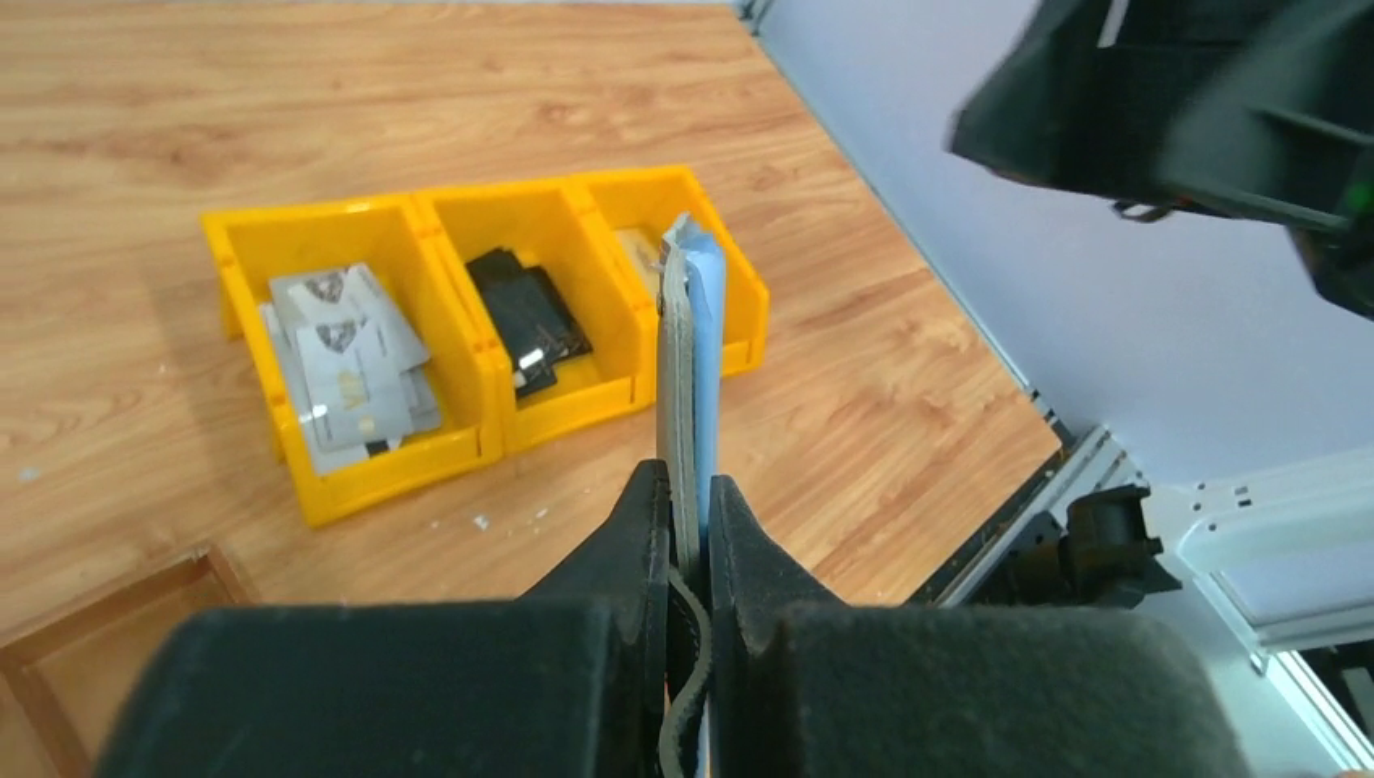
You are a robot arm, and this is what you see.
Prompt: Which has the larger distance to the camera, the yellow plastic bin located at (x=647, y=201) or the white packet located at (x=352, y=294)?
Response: The yellow plastic bin

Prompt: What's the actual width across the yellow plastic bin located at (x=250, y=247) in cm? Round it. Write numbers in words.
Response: Twelve centimetres

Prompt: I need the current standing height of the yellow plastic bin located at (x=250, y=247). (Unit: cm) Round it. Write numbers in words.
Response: Eight centimetres

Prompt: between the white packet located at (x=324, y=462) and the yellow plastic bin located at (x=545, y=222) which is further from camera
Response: The yellow plastic bin

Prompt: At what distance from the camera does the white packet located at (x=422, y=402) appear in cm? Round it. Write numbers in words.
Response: Forty-six centimetres

